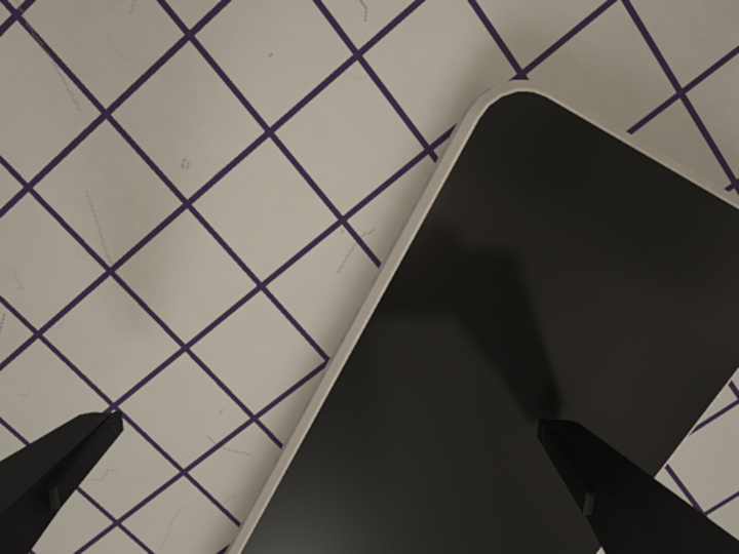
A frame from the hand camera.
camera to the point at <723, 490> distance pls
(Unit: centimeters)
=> 11.3 centimeters.
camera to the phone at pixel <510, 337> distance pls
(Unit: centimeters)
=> 9.3 centimeters.
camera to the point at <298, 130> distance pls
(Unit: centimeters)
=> 9.1 centimeters.
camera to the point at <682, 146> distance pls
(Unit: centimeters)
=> 9.3 centimeters.
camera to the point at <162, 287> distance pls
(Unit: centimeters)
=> 9.9 centimeters.
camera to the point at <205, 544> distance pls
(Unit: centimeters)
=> 11.4 centimeters.
